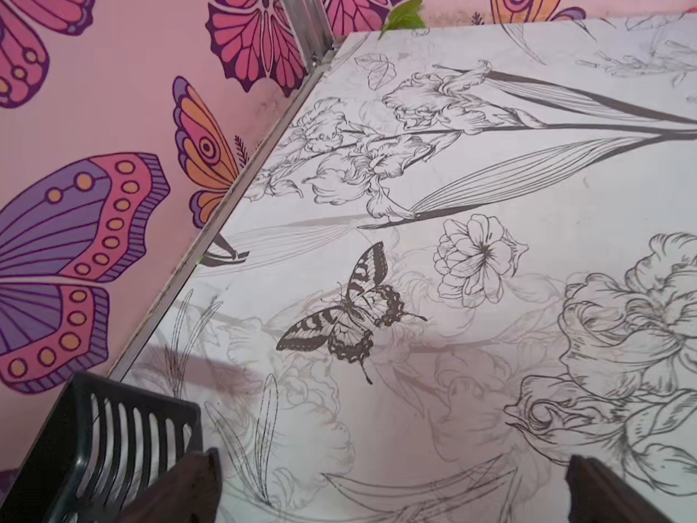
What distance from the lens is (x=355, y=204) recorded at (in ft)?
0.930

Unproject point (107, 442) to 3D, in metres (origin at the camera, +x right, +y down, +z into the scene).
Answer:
(-0.130, 0.094, 0.222)

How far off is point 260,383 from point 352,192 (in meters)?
0.145

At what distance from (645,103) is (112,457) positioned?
15.57 inches

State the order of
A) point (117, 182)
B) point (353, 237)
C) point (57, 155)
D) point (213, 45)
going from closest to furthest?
point (353, 237) → point (57, 155) → point (117, 182) → point (213, 45)

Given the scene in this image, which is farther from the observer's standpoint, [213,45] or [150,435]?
[213,45]

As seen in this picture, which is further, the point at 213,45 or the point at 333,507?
the point at 213,45

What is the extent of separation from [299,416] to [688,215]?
246mm

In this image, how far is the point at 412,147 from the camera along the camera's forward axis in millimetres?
297

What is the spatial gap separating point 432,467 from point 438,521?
0.020 m

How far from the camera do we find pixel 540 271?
0.203 meters

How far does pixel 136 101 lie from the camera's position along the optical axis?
33.7 centimetres

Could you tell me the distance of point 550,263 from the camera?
20.4 cm

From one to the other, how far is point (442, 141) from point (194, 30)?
255mm

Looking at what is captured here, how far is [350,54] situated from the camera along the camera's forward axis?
16.19 inches

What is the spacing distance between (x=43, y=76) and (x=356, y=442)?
30.9 cm

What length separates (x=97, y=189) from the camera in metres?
0.322

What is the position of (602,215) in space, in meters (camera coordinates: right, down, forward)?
(0.156, -0.027, 0.208)

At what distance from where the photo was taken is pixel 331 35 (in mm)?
457

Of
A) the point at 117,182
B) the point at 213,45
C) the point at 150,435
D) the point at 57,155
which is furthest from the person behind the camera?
the point at 213,45

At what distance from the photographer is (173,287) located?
0.311 metres

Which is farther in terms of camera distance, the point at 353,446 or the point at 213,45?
the point at 213,45

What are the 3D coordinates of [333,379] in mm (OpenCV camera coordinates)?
(-8, 63, 213)
